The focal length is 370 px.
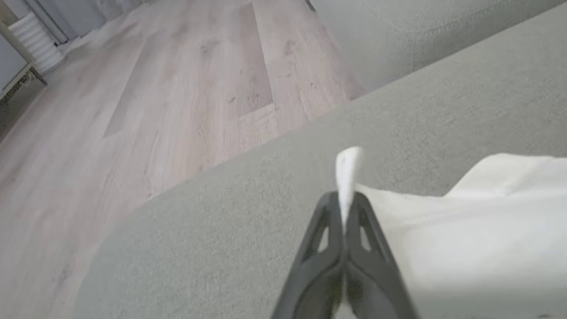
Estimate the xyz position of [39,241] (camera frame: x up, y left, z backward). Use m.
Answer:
(-0.254, 0.744, -1.232)

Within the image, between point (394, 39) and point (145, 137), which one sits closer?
point (394, 39)

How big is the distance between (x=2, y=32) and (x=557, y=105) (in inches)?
118.08

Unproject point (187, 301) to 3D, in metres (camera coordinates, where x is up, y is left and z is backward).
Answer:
(-0.108, 0.073, -0.291)

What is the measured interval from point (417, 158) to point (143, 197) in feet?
3.297

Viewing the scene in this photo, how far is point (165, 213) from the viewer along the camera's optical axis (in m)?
0.405

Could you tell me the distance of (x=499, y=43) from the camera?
0.357 m

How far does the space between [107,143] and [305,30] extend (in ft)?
2.985

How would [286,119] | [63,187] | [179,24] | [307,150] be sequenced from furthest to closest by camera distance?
1. [179,24]
2. [63,187]
3. [286,119]
4. [307,150]

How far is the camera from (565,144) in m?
0.224

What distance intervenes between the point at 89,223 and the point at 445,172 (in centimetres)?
116.4

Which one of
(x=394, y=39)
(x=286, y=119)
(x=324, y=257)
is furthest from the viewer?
(x=286, y=119)

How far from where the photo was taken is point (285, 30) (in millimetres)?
1687

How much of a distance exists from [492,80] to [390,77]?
0.295 meters

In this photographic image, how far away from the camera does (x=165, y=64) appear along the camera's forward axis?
198.7 centimetres

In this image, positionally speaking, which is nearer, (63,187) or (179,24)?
(63,187)

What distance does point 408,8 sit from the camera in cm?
56.1

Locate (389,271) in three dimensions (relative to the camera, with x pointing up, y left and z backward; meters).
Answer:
(-0.023, -0.021, -0.072)

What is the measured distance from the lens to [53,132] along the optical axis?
6.319 feet

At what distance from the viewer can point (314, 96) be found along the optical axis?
1.166 m

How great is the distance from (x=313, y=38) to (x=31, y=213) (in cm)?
119.3

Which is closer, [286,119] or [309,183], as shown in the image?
[309,183]

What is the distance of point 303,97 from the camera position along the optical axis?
1187mm
